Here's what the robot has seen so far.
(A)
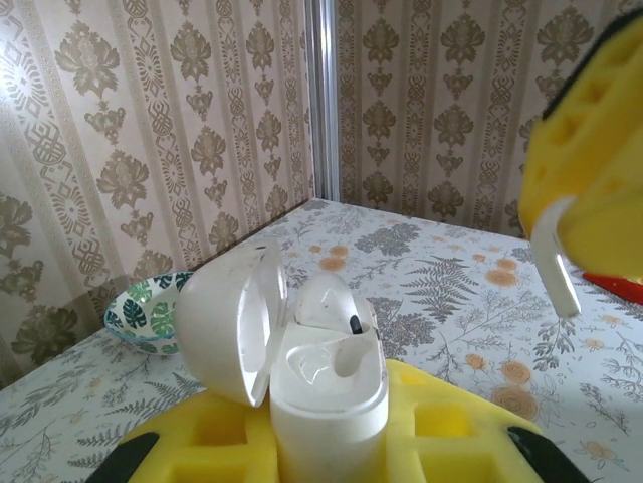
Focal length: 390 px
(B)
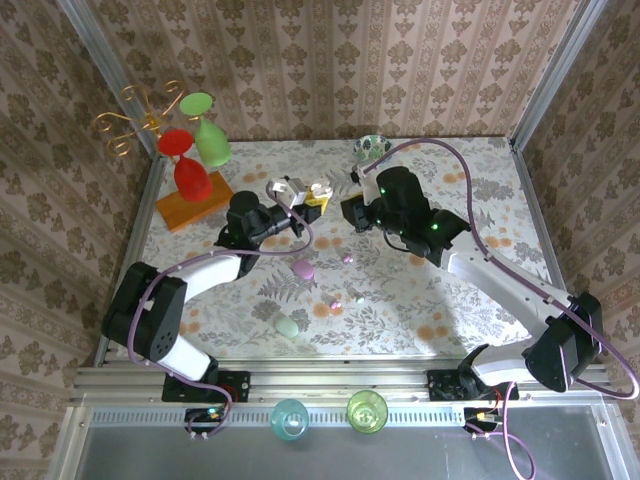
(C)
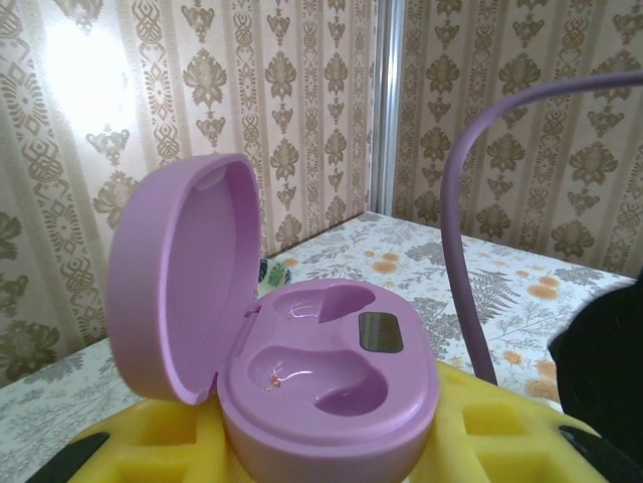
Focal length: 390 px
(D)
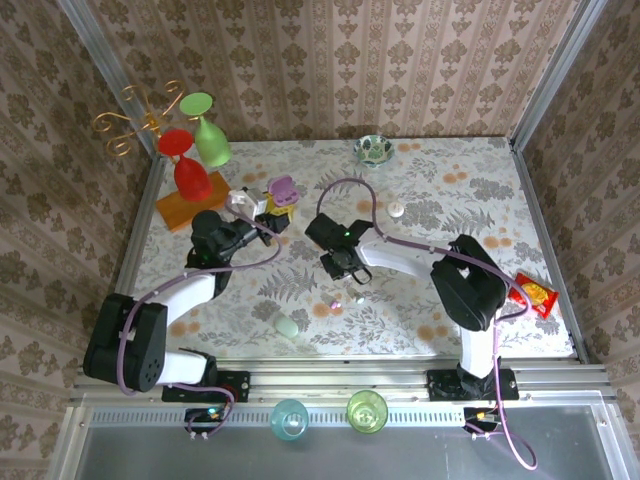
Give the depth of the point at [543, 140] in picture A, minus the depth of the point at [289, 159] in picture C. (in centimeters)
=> -57.5 centimetres
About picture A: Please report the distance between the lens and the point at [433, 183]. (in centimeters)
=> 74.0 centimetres
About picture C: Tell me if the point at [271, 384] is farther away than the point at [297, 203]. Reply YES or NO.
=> NO
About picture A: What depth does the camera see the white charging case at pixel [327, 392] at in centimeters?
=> 6.3 centimetres
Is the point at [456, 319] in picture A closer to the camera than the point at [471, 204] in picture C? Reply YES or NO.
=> YES
